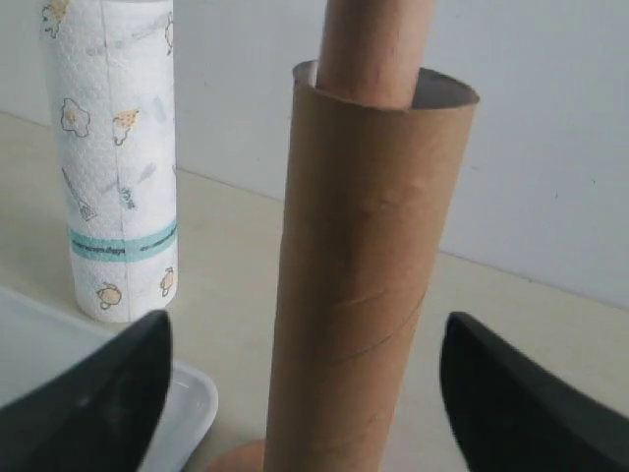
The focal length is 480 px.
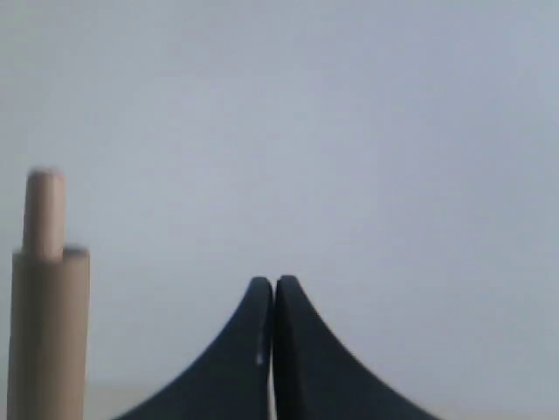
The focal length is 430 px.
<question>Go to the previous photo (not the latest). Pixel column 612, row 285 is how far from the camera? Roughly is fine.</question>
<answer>approximately 49cm</answer>
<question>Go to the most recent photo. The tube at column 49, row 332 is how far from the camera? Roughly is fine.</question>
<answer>approximately 29cm</answer>
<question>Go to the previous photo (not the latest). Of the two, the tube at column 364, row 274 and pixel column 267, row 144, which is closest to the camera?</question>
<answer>the tube at column 364, row 274</answer>
